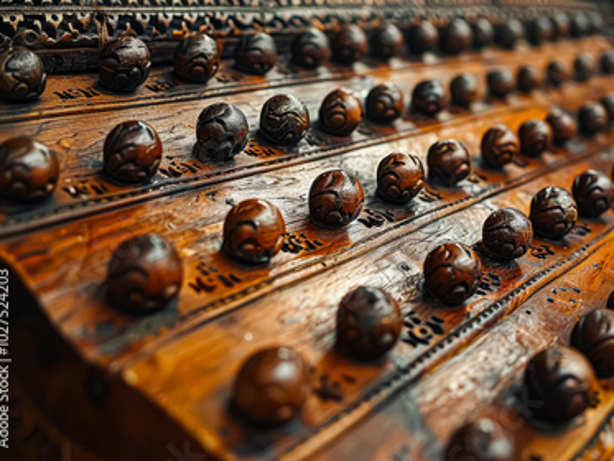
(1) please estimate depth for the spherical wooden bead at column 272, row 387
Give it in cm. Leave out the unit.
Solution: 27.7
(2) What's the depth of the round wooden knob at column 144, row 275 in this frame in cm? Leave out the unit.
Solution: 29.8
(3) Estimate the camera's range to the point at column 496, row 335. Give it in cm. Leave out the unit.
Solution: 35.2
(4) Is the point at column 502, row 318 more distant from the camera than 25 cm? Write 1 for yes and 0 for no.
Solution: 1
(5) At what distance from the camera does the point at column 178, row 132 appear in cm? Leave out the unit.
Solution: 39.4
